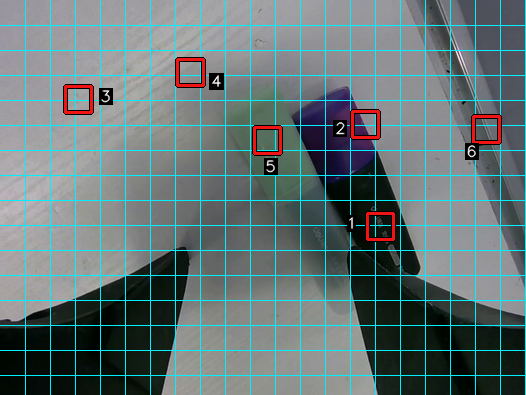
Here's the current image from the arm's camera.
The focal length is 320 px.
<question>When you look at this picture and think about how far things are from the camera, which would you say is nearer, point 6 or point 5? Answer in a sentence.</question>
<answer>It looks like point 5 is nearer.</answer>
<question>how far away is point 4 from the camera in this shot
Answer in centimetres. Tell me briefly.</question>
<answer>12.9 cm or so.</answer>
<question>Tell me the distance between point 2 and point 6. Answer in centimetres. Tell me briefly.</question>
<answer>Roughly 7.8 cm in a straight line.</answer>
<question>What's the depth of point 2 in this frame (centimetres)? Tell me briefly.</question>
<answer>About 15.0 cm from the camera.</answer>
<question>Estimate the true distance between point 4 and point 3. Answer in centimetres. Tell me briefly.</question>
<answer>Around 4.5 cm.</answer>
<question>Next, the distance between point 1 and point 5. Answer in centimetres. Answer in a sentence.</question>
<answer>That's roughly 6.8 cm.</answer>
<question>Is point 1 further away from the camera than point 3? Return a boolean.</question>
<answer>True</answer>
